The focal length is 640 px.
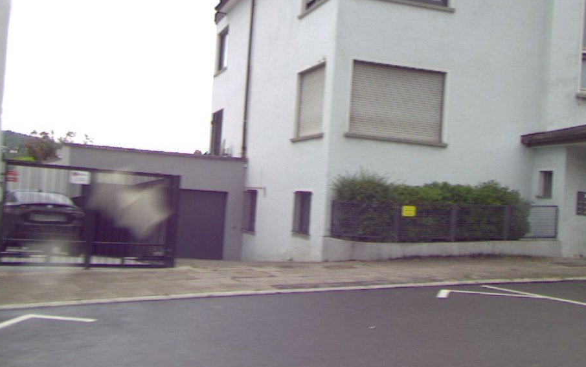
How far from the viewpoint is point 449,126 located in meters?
15.0

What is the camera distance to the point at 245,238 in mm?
18984

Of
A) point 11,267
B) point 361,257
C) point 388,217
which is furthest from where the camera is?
point 388,217

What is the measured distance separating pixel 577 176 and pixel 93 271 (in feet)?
36.4

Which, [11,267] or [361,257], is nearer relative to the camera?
[11,267]

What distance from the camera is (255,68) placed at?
19.2 meters

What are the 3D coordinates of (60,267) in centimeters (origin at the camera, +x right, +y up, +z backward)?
(-347, -120, -922)

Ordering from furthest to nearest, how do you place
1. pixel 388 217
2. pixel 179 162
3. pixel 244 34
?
pixel 244 34, pixel 179 162, pixel 388 217

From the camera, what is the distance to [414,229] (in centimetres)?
1374

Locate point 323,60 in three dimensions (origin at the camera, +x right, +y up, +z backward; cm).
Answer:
(65, 263, -1425)

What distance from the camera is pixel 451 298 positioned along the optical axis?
8.65 m

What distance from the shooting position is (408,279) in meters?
10.2

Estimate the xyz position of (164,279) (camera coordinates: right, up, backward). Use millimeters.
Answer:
(-1807, -1283, -8764)

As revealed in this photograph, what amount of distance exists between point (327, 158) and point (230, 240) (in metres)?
6.55

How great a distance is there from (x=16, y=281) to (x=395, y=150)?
897 cm

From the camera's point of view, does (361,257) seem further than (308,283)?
Yes

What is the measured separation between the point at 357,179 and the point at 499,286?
4.36 meters

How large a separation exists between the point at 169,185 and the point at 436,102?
709 centimetres

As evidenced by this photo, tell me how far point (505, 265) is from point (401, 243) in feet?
6.91

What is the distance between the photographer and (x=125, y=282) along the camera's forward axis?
8.35 meters

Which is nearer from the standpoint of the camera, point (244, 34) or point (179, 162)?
point (179, 162)

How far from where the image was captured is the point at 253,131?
19021 mm

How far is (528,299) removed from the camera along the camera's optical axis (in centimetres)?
868
